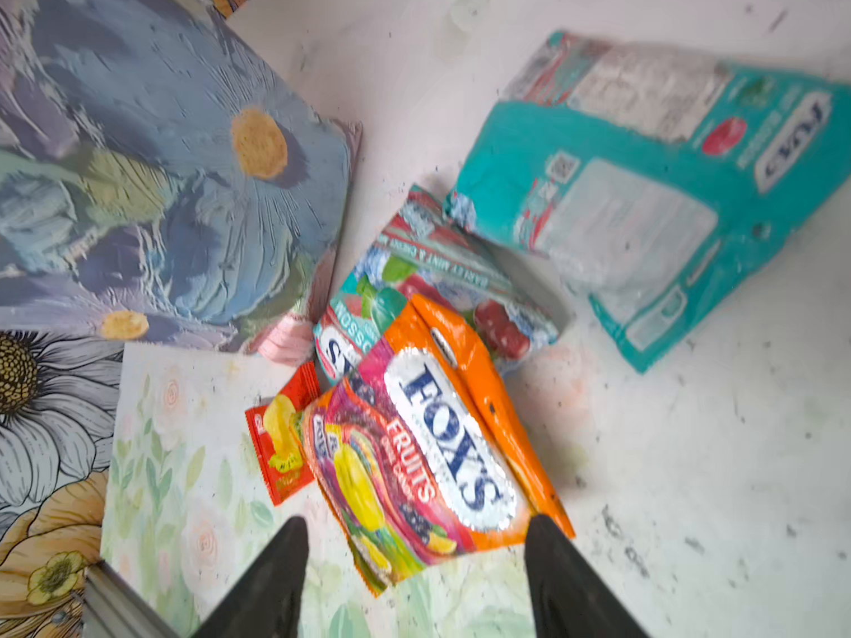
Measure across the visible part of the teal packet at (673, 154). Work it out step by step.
Physical span ~ 15.4 cm
Endpoints: (541, 47), (784, 244)
Apparent span = sqrt((784 - 541)**2 + (244 - 47)**2) = 313 px
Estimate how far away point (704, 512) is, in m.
0.166
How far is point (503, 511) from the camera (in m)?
0.186
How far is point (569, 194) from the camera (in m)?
0.177
